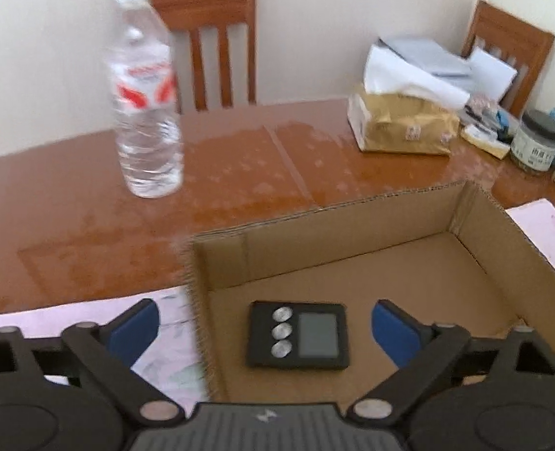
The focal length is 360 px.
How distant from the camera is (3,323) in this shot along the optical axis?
237mm

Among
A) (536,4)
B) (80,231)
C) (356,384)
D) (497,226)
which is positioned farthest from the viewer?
(536,4)

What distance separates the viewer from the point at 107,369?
2.79 inches

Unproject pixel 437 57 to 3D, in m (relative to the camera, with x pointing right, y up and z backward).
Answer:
(0.547, 0.564, -1.046)

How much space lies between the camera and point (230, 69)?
1.035 meters

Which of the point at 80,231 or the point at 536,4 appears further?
the point at 536,4

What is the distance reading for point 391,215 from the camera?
0.927ft

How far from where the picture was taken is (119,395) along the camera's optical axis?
62 mm

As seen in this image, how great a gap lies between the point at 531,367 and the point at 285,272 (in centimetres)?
22.1

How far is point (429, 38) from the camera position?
1200mm

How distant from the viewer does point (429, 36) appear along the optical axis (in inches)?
47.56

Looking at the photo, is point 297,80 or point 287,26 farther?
point 297,80

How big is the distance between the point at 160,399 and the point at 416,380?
53 mm

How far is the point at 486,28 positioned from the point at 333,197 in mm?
1242

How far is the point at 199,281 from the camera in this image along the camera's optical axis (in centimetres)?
22.7

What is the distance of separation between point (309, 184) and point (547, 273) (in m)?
0.257

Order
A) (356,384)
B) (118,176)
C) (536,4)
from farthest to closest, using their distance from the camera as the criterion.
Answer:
(536,4) → (118,176) → (356,384)

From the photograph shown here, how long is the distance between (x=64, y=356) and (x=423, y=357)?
92mm

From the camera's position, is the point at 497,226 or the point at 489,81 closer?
the point at 497,226

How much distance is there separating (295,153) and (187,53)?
2.408 ft

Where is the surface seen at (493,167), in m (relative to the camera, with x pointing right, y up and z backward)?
(0.302, 0.079, -0.436)

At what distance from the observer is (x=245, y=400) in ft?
0.696

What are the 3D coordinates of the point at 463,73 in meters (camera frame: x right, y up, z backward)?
(0.597, 0.480, -0.977)
